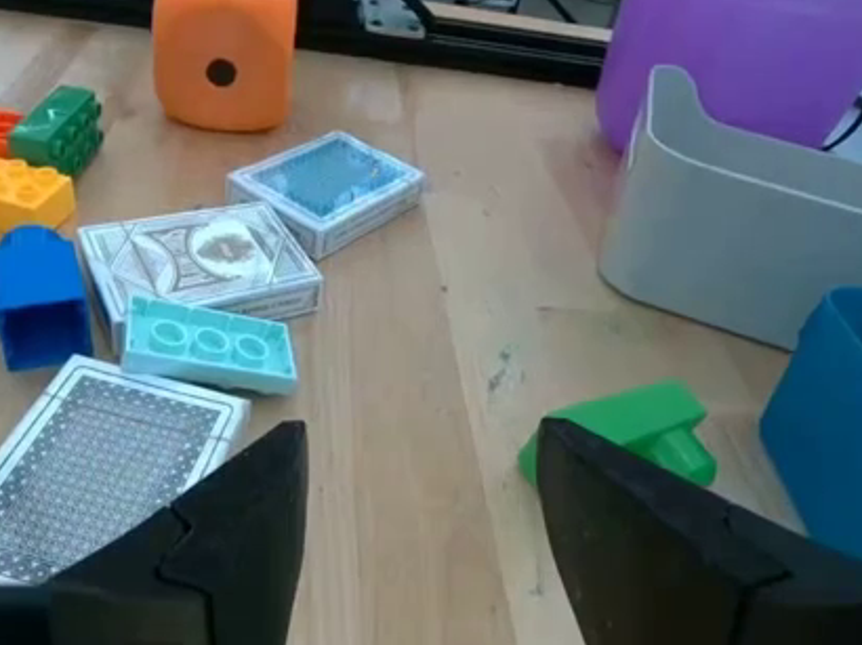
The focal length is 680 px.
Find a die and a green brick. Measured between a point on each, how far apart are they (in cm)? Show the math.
Die: pixel (221, 24), depth ≈ 37.8 cm
Green brick: pixel (53, 137), depth ≈ 33.1 cm
Offset across the image ≈ 10.6 cm
Depth offset = 37.8 - 33.1 = 4.7 cm
Distance = sqrt(offset across the image^2 + depth offset^2) = sqrt(10.6^2 + 4.7^2) = 11.6 cm
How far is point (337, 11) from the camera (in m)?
0.539
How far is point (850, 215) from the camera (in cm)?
28.4
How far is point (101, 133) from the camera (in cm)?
38.6
